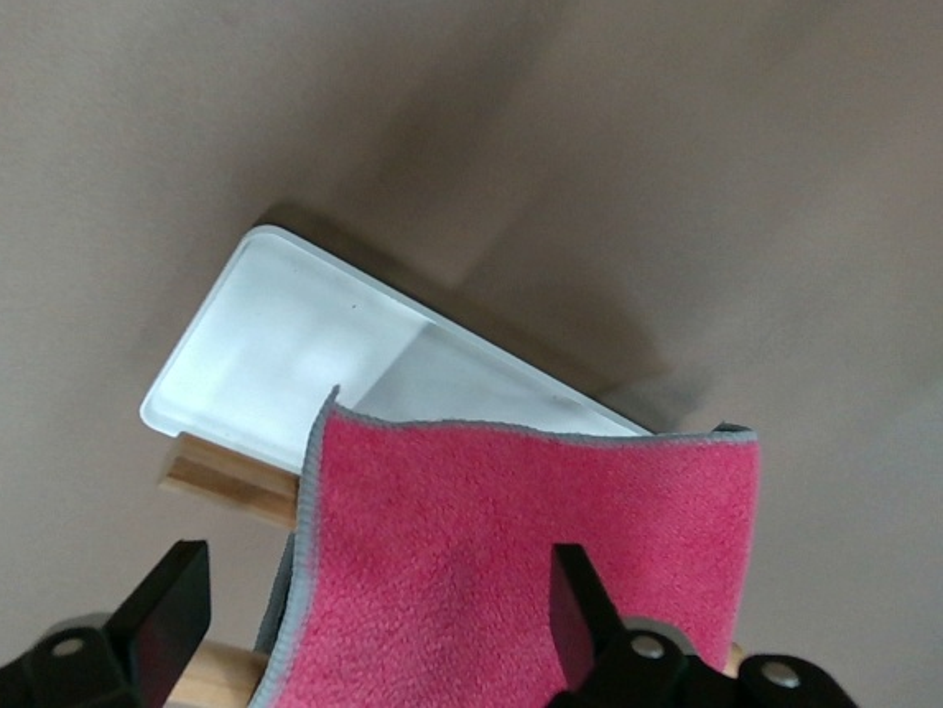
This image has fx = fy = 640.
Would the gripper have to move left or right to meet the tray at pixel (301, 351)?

Left.

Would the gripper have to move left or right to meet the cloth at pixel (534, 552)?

Right.

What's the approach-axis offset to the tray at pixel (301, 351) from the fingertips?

Approx. 10.3 cm.

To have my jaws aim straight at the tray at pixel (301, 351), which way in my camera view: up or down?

Up.

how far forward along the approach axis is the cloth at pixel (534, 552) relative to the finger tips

Approx. 3.1 cm.

